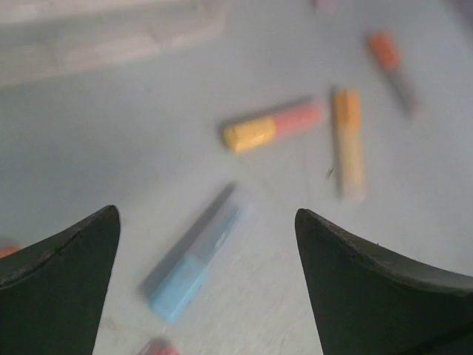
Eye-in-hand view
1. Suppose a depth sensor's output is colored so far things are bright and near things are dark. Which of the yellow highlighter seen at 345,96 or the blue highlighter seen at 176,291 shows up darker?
the blue highlighter
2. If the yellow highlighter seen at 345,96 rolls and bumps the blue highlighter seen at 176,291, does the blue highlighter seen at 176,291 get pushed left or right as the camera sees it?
left
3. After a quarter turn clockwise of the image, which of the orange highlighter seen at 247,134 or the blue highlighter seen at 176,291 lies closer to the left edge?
the blue highlighter
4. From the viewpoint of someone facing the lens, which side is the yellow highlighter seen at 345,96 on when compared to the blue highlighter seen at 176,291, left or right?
left
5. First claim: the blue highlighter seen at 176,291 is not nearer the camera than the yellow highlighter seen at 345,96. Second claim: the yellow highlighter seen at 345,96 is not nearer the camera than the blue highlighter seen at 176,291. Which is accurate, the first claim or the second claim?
the second claim
